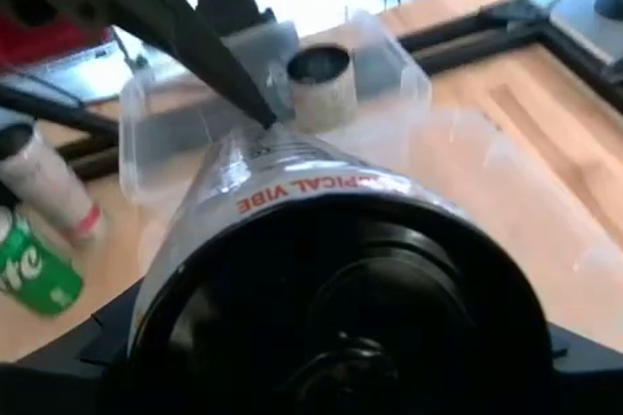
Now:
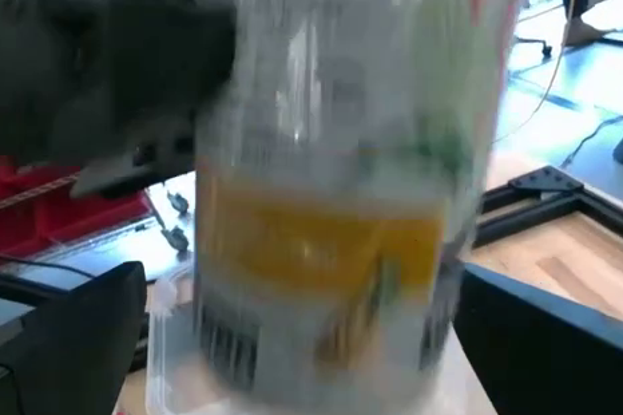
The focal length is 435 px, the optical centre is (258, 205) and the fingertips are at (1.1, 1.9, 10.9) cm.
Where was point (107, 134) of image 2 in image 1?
out of view
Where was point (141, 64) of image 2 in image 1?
out of view
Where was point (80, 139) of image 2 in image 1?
out of view
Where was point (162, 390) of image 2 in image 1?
[134, 172]
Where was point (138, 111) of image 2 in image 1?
out of view
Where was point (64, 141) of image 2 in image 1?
out of view
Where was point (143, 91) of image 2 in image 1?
out of view
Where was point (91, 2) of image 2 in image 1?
out of view
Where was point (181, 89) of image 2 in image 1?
out of view
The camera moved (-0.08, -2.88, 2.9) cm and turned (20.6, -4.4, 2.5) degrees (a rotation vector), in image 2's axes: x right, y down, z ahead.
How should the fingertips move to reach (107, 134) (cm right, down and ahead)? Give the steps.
In image 1: out of view, so can't triangulate
Depth: about 10.9 cm
Right of the camera = (x - centre x) * depth / focal length = (107 - 258) * 10.9 / 435 = -3.8 cm
Down from the camera = (y - centre y) * depth / focal length = (134 - 205) * 10.9 / 435 = -1.8 cm
Offset = (right, down, depth) - fingertips = (-3.8, -1.8, 10.9) - (1.1, 1.9, 10.9) = (-4.9, -3.7, 0.0) cm
Between the fingers? no
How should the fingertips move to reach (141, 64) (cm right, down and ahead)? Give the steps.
In image 1: out of view, so can't triangulate
Depth: about 9.6 cm
Right of the camera = (x - centre x) * depth / focal length = (141 - 258) * 9.6 / 435 = -2.6 cm
Down from the camera = (y - centre y) * depth / focal length = (64 - 205) * 9.6 / 435 = -3.1 cm
Offset = (right, down, depth) - fingertips = (-2.6, -3.1, 9.6) - (1.1, 1.9, 10.9) = (-3.7, -5.0, -1.3) cm
Between the fingers? no
